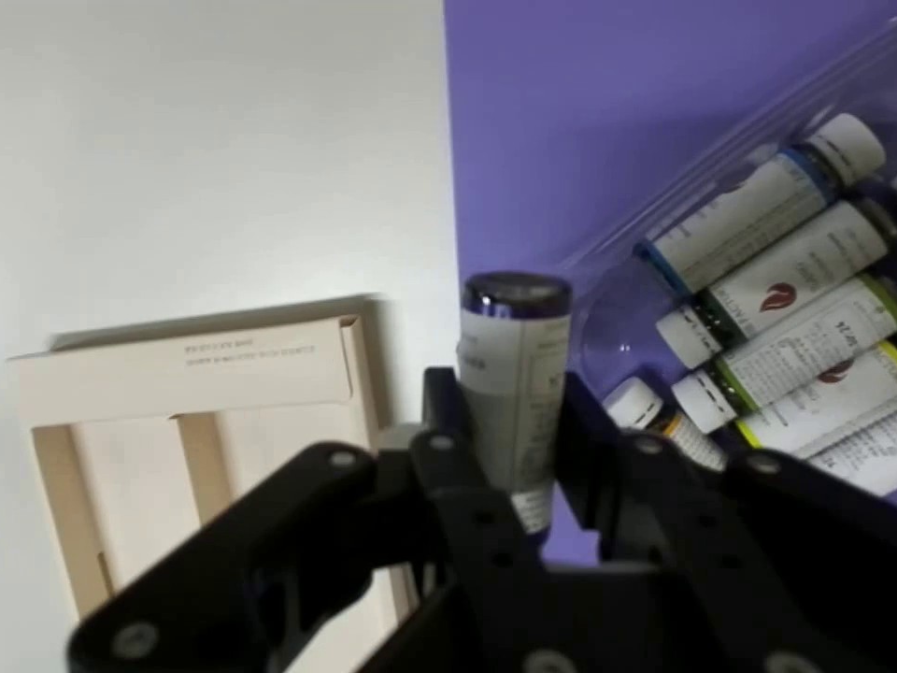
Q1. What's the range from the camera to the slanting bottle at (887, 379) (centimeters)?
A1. 23.2 centimeters

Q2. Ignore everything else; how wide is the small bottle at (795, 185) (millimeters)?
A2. 22 millimeters

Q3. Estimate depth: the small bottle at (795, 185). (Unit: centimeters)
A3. 22.7 centimeters

